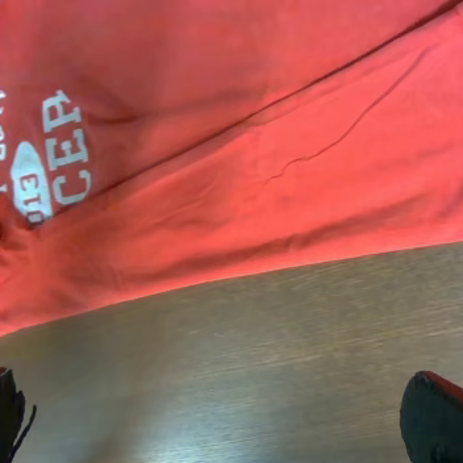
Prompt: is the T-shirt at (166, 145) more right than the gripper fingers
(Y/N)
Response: N

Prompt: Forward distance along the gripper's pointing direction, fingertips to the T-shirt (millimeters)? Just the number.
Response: 299

